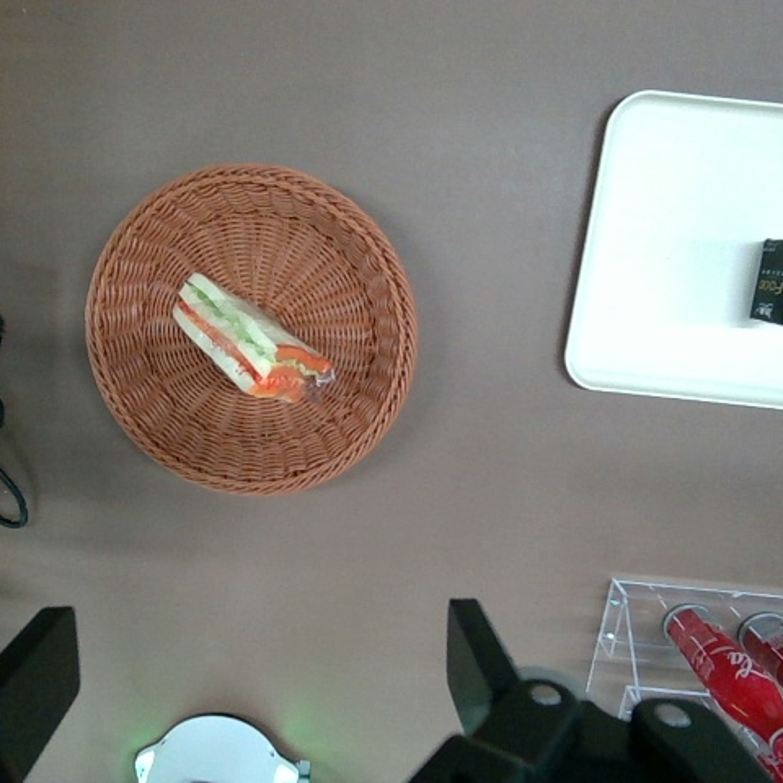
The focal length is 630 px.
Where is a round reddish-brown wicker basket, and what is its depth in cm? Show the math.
Location: (349, 400)
Opposite edges: (85, 330), (416, 330)
Size in pixels = 416 - 85 = 331 px
True size ~ 29.4 cm
Depth = focal length * true size / size in pixels = 630 * 29.4 / 331 = 56.0 cm
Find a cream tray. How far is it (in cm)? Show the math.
Location: (687, 245)
Opposite edges: (713, 401), (744, 101)
Size in pixels = sqrt((744 - 713)**2 + (401 - 101)**2) = 302 px
True size ~ 26.9 cm
Depth = focal length * true size / size in pixels = 630 * 26.9 / 302 = 56.1 cm
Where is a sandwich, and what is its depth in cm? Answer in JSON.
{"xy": [247, 336], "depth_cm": 51.0}
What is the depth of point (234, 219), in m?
0.576
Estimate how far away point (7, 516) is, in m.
0.670
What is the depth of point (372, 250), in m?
0.538
